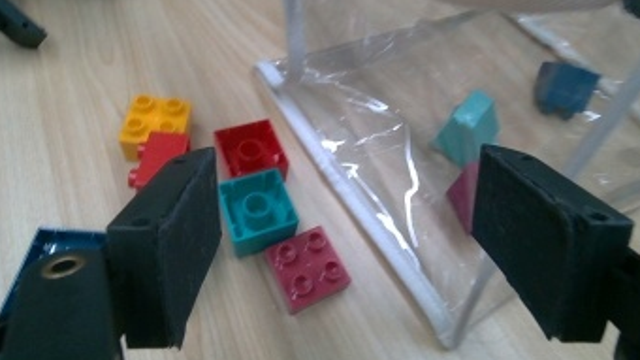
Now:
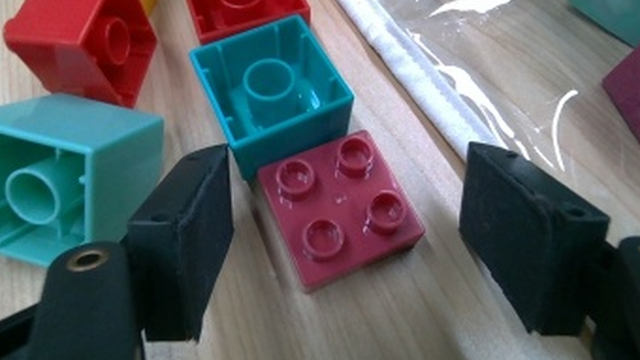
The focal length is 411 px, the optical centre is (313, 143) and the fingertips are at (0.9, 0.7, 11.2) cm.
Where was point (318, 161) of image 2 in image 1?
[297, 244]
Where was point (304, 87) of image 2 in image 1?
[275, 211]
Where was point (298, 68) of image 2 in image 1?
[272, 200]
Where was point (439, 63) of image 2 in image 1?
[359, 181]
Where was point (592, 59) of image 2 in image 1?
[442, 178]
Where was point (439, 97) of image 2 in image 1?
[359, 204]
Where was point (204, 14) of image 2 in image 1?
[230, 163]
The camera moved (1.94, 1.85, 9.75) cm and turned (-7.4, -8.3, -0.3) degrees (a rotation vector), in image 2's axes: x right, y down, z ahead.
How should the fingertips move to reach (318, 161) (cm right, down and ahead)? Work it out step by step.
Match in image 1: (297, 244)
Lens distortion: small
With the camera's turn undone = (297, 244) rotated by (7.4, 8.3, 0.3) degrees = (356, 189)
Disparity in x = 356 − 318 = 38 px
Pixels from centre = 356 − 313 = 43 px
Depth = (focal length × move right − pixels from centre × move ahead) / disparity = (411 × 1.94 − 43 × 9.75) / 38 = (797.34 − 419.25) / 38 = 378.09 / 38 = 9.9 cm
Right of the camera = (x − centre x) × depth / focal length = (318 − 313) × 9.9 / 411 = 0.1 cm
Down from the camera = (y − centre y) × depth / focal length = (161 − 143) × 9.9 / 411 = 0.4 cm
Offset = (right, down, depth) − fingertips = (0.1, 0.4, 9.9) − (0.9, 0.7, 11.2) = (-0.8, -0.3, -1.3) cm
If I closed now, would that point be between the fingertips? yes
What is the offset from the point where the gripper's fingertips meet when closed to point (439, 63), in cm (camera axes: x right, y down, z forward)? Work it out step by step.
Match in image 1: (359, 181)
Lens distortion: small
With the camera's turn undone = (359, 181) rotated by (7.4, 8.3, 0.3) degrees = (420, 128)
Disparity in y = 128 − 63 = 65 px
Pixels from centre = 128 − 143 = -15 px
Depth = (focal length × move down − pixels from centre × move ahead) / disparity = (411 × 1.85 − (-15) × 9.75) / 65 = (760.35 − (-146.25)) / 65 = 906.6 / 65 = 13.9 cm
Right of the camera = (x − centre x) × depth / focal length = (439 − 313) × 13.9 / 411 = 4.3 cm
Down from the camera = (y − centre y) × depth / focal length = (63 − 143) × 13.9 / 411 = -2.7 cm
Offset = (right, down, depth) − fingertips = (4.3, -2.7, 13.9) − (0.9, 0.7, 11.2) = (3.4, -3.4, 2.7) cm
If I closed now, would that point be between the fingertips? no
